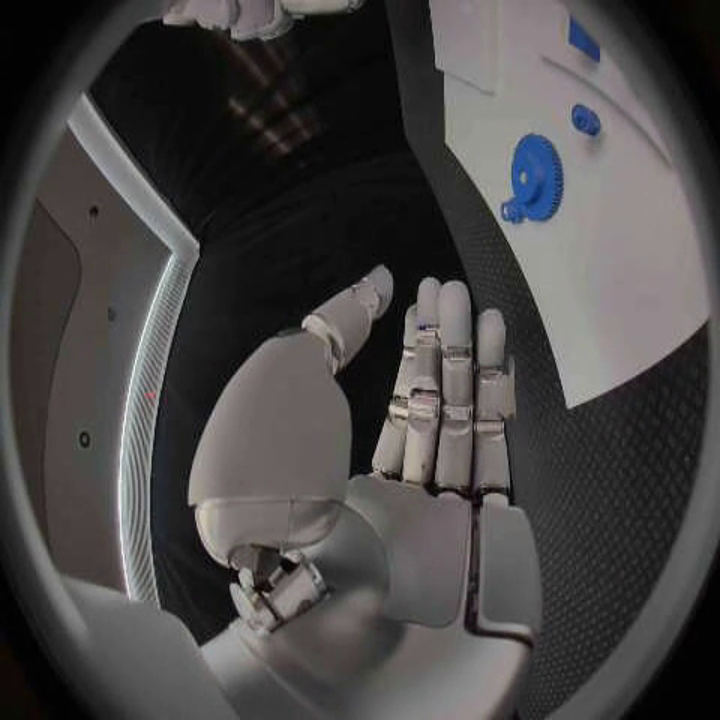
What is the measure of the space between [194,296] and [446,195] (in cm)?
171.7

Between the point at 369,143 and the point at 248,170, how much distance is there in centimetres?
79.0

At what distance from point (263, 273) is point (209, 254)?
79.5 centimetres

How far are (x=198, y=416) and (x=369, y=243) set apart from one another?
1.200 m

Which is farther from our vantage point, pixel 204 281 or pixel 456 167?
pixel 204 281

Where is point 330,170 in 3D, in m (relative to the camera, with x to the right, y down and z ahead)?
(-0.214, -0.984, 1.102)

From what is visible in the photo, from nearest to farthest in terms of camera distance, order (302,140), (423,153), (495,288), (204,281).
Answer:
(495,288), (423,153), (302,140), (204,281)

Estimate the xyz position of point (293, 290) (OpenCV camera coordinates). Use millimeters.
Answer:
(-342, -275, 942)

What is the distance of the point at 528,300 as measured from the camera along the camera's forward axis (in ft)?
0.598

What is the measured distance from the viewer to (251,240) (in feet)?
3.769

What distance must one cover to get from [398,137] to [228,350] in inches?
53.61

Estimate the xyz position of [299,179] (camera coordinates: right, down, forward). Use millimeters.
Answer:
(-429, -965, 1125)

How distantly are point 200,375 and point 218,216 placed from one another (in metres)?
1.016

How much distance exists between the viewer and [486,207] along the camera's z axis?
8.80 inches

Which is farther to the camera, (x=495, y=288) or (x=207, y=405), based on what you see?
(x=207, y=405)

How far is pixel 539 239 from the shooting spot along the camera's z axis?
0.137m

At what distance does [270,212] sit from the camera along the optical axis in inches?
45.85

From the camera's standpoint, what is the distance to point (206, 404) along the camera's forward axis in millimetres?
950

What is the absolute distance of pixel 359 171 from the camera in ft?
3.396

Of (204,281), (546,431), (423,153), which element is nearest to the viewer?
(546,431)

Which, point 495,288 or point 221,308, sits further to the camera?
point 221,308

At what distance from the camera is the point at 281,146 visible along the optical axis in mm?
922

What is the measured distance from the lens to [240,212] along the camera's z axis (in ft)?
4.080
